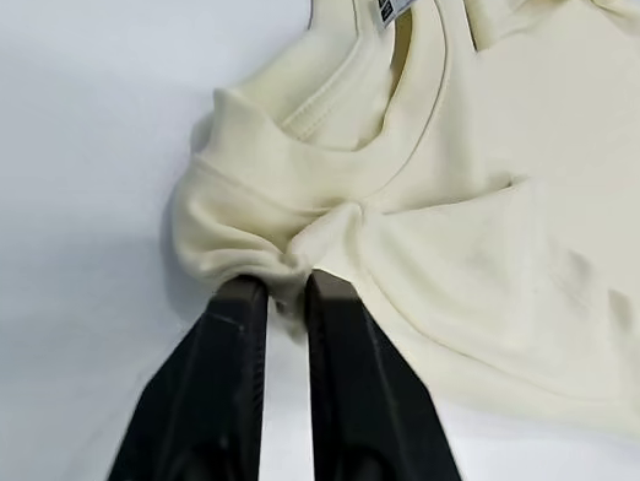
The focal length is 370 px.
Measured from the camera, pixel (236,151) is 4 inches away.
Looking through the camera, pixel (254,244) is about 4 inches away.
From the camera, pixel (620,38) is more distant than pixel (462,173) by 4 inches.
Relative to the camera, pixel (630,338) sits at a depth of 8 inches.
